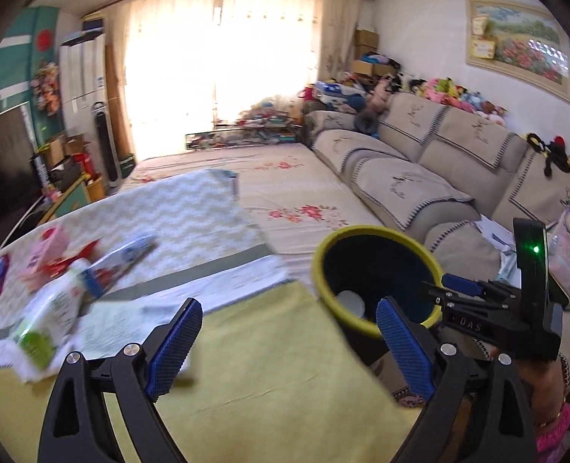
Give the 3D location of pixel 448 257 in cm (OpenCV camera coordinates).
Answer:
(66.0, 9.8, 76.6)

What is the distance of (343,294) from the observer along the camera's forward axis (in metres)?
0.477

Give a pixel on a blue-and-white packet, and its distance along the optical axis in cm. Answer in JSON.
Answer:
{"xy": [130, 251], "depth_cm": 25.0}

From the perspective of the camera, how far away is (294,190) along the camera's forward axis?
5.059ft

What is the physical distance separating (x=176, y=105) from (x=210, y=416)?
2.831 m

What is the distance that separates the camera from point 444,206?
3.058 ft

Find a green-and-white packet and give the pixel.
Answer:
(49, 315)

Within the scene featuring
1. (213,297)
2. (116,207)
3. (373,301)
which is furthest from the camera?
(373,301)

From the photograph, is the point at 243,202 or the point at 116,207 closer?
the point at 116,207

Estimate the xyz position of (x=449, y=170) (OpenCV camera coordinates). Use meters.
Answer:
(1.101, -0.419, 1.241)

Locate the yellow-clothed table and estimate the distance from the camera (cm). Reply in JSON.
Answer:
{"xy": [251, 387], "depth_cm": 16.4}

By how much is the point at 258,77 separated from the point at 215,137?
0.872 m

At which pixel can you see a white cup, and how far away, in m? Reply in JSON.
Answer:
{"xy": [351, 302], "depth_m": 0.468}

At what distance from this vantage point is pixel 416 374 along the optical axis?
0.205 feet

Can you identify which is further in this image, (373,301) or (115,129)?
(115,129)

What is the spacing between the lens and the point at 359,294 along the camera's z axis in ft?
1.600

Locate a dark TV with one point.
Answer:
[5, 161]

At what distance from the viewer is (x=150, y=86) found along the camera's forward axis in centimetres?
191.3

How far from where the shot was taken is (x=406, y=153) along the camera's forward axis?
1633 mm

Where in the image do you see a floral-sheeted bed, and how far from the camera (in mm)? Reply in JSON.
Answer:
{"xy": [289, 187], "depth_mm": 1572}

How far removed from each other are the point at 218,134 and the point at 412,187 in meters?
2.037

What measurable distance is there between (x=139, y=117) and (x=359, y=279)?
111.98 inches

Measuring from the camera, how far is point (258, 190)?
1521mm
